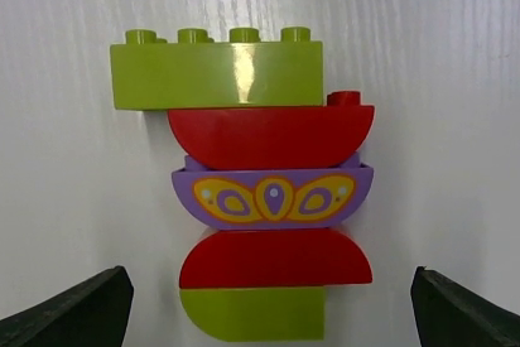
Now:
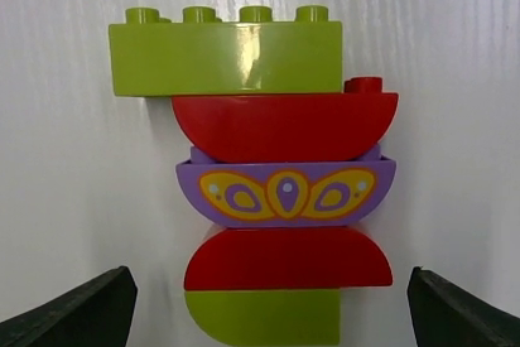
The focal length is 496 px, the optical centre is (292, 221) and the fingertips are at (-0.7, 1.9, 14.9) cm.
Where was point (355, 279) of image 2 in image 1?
[337, 277]
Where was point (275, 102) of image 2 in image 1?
[262, 115]
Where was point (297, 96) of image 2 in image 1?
[282, 109]
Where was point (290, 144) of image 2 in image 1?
[276, 153]
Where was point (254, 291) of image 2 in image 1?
[244, 289]
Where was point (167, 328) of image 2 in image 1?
[164, 325]
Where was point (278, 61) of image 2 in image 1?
[264, 77]
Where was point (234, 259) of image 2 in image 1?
[225, 259]
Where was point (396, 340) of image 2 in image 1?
[382, 334]
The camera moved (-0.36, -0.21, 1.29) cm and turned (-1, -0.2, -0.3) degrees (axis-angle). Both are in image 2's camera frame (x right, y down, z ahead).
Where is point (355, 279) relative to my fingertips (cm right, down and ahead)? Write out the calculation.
Same point in image 1: (337, 277)
Lens distortion: small
With the camera's turn undone = (337, 277) rotated by (1, 0.2, 0.3) degrees = (338, 269)
Parallax in x = 338 − 355 = -17 px
Pixels from centre = 338 − 292 = 46 px
Depth = (focal length × move right − pixels from centre × move ahead) / parallax = (496 × (-0.36) − 46 × 1.29) / (-17) = (-178.56 − 59.34) / (-17) = -237.9 / (-17) = 14.0 cm
Right of the camera = (x − centre x) × depth / focal length = (355 − 292) × 14.0 / 496 = 1.8 cm
Down from the camera = (y − centre y) × depth / focal length = (279 − 221) × 14.0 / 496 = 1.6 cm
From the fingertips = (right, down, depth) − fingertips = (1.8, 1.6, 14.0) − (-0.7, 1.9, 14.9) = (2.5, -0.3, -0.9) cm
Between the fingers? maybe
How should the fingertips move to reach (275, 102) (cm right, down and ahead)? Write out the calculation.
Same point in image 1: (262, 115)
Lens distortion: small
With the camera's turn undone = (262, 115) rotated by (1, 0.2, 0.3) degrees = (264, 106)
Parallax in x = 264 − 275 = -11 px
Pixels from centre = 264 − 292 = -28 px
Depth = (focal length × move right − pixels from centre × move ahead) / parallax = (496 × (-0.36) − (-28) × 1.29) / (-11) = (-178.56 − (-36.12)) / (-11) = -142.44 / (-11) = 12.9 cm
Right of the camera = (x − centre x) × depth / focal length = (275 − 292) × 12.9 / 496 = -0.4 cm
Down from the camera = (y − centre y) × depth / focal length = (102 − 221) × 12.9 / 496 = -3.1 cm
From the fingertips = (right, down, depth) − fingertips = (-0.4, -3.1, 12.9) − (-0.7, 1.9, 14.9) = (0.3, -5.0, -2.0) cm
Between the fingers? no
